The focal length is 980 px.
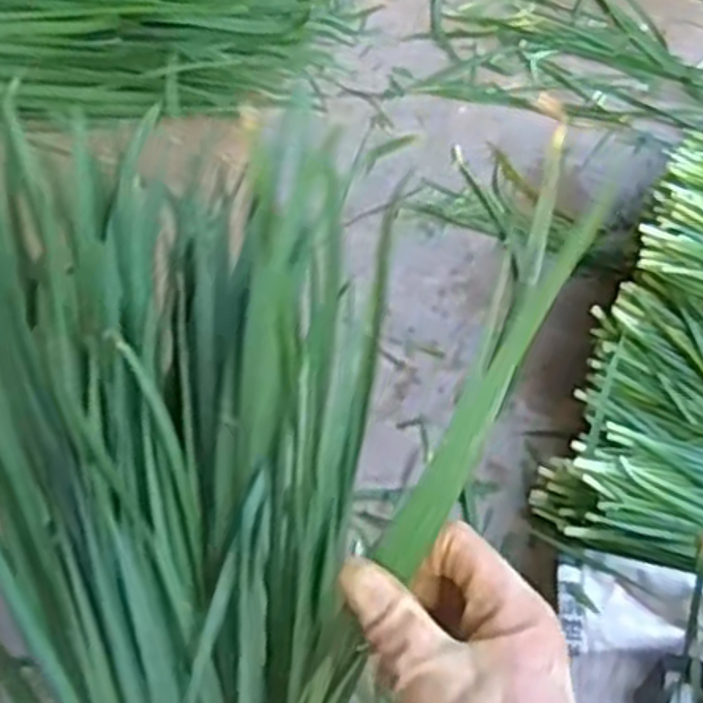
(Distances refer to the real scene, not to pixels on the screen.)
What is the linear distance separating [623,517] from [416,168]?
0.545 m

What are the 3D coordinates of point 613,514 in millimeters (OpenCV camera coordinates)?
(221, 134, 830)

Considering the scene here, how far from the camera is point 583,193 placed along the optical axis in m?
1.143

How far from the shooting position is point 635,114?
1.205 m

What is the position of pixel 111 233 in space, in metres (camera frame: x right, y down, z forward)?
(-0.114, -0.059, 0.492)

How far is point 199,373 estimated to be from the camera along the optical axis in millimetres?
470

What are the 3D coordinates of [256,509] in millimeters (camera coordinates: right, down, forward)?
(-37, 63, 431)

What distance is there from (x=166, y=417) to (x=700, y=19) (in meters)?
1.133

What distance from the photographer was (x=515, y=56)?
129.1cm

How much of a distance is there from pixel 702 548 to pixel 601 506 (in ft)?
0.297

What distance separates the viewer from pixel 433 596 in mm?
393

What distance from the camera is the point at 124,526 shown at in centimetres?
44.5

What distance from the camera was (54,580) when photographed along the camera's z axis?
0.437 metres

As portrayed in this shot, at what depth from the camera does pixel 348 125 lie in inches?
48.32

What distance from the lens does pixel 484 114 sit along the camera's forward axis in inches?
48.90

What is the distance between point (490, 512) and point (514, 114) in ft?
1.797

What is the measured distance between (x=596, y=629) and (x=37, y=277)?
513 millimetres

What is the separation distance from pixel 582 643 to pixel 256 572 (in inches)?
16.83
